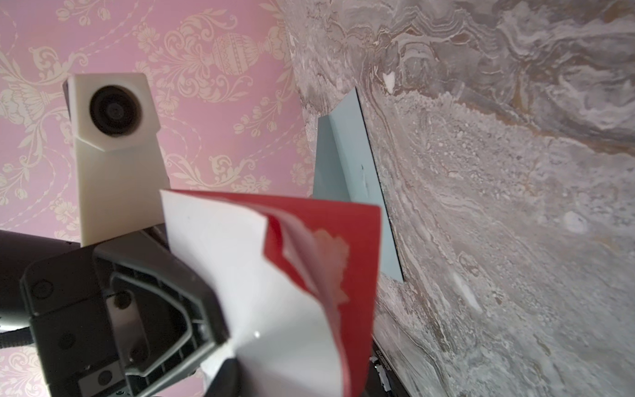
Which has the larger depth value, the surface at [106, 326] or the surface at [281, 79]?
The surface at [281, 79].
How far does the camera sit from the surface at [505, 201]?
20.1 cm.
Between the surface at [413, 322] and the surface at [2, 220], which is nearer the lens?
The surface at [413, 322].
